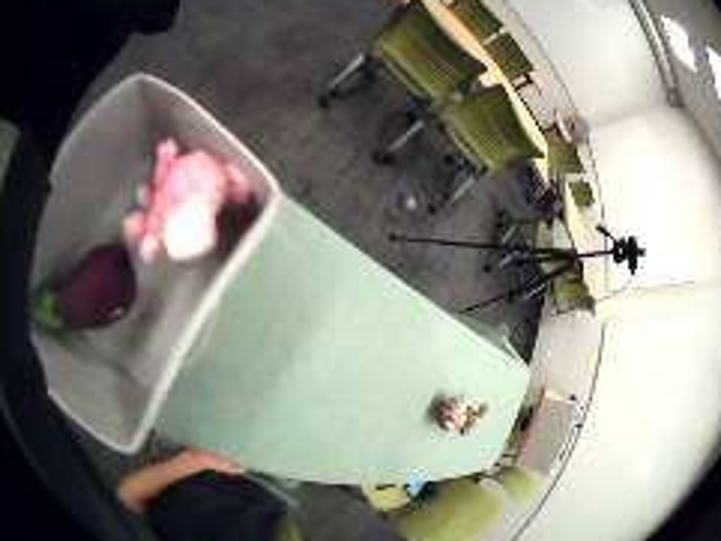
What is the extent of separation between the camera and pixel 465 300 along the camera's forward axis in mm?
1680

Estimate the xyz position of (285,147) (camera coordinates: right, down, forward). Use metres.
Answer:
(-0.410, -0.663, 1.091)

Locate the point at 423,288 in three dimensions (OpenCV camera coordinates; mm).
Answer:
(426, 124, 1500)

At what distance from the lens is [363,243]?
50.82 inches

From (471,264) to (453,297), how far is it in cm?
36.7

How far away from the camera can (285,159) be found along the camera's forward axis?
1092 millimetres

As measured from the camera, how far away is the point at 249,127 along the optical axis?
992 mm

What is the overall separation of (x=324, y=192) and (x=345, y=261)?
2.974 feet

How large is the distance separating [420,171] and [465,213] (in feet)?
1.78

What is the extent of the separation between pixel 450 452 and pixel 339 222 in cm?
114.9

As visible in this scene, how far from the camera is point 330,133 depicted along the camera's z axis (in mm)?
1235

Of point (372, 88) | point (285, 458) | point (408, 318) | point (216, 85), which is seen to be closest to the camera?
point (285, 458)

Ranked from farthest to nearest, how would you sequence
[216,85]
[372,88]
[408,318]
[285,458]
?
1. [372,88]
2. [216,85]
3. [408,318]
4. [285,458]

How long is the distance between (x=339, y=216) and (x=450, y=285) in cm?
97.6

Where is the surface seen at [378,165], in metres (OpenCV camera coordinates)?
(0.116, -0.689, 1.392)

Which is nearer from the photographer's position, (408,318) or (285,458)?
(285,458)

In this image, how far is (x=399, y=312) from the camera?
1.542 feet

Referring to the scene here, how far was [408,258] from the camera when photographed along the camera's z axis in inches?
57.29

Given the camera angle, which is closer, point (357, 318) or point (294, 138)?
point (357, 318)

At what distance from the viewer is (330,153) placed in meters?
1.23

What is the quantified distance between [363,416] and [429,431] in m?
0.24

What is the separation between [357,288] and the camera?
0.42 m
